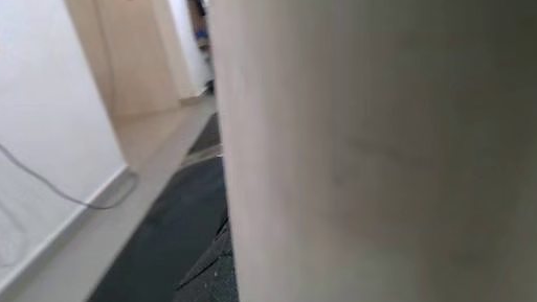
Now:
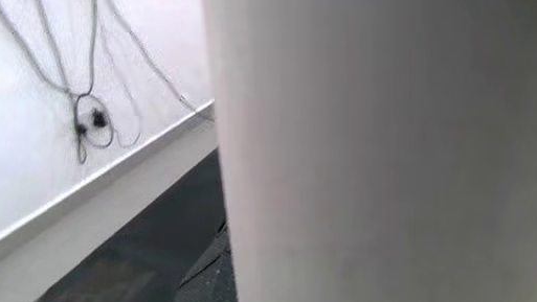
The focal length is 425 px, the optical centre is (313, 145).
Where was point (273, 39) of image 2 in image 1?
out of view
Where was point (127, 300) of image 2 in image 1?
out of view
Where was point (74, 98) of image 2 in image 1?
out of view
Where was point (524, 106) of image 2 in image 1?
out of view
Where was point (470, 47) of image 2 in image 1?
out of view
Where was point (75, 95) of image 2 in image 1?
out of view
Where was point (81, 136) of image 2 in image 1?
out of view
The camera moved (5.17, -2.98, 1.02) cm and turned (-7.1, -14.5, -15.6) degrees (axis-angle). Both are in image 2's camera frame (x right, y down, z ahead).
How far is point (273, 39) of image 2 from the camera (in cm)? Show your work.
Same point in image 1: out of view, so can't triangulate
Depth by eye ≈ 4.8 cm
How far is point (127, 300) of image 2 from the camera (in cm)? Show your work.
Same point in image 1: out of view, so can't triangulate
Depth by eye ≈ 32.9 cm
